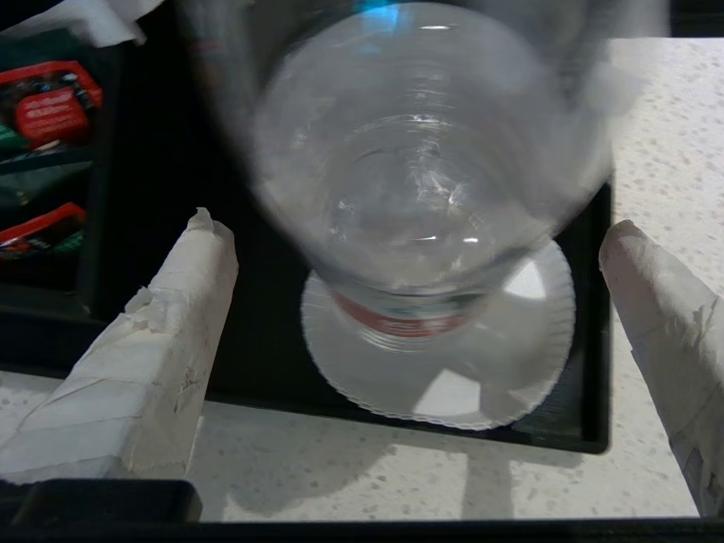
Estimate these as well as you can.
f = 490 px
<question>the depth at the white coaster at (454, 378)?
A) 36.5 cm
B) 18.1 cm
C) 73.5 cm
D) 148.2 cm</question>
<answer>B) 18.1 cm</answer>
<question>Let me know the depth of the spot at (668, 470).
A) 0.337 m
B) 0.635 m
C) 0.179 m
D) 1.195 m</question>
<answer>C) 0.179 m</answer>
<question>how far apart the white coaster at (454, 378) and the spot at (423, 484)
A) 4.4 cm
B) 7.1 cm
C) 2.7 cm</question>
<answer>A) 4.4 cm</answer>
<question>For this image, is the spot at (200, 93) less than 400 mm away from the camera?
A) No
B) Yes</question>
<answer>B) Yes</answer>
